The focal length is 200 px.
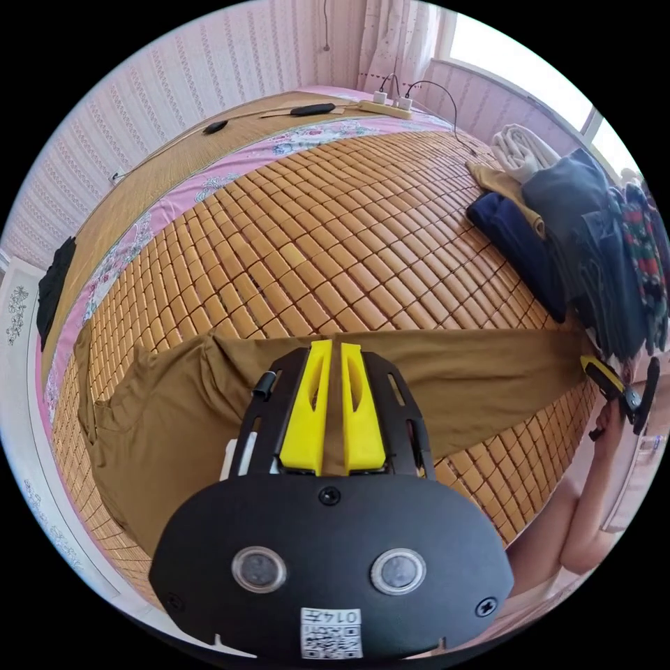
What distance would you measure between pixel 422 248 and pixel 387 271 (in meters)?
0.066

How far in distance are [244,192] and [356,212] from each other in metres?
0.200

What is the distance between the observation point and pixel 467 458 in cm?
16.6

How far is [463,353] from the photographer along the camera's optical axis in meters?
0.193

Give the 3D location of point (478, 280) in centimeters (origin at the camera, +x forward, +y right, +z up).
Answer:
(21.6, 19.0, 8.2)

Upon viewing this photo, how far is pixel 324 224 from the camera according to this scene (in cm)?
23.2

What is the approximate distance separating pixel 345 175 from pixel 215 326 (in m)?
0.312

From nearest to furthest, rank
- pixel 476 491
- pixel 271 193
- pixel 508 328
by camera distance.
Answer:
1. pixel 476 491
2. pixel 508 328
3. pixel 271 193

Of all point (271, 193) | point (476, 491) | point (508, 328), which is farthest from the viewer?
point (271, 193)

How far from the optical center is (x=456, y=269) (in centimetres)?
21.9

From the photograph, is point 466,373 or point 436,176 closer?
point 466,373

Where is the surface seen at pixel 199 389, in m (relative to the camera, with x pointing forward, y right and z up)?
(0.182, -0.153, -0.052)

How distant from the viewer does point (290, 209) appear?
0.782 feet

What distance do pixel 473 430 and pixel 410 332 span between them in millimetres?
133

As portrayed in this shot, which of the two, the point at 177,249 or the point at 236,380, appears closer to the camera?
the point at 236,380

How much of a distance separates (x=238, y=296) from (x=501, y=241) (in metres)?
0.381

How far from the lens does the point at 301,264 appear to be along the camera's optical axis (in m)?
0.216

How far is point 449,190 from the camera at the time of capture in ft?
0.852

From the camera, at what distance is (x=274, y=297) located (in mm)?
207

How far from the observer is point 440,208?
0.245 metres

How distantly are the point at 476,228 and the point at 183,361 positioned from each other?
0.459 meters

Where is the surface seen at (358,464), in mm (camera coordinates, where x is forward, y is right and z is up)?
(60, 7, -42)

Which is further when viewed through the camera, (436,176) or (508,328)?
(436,176)
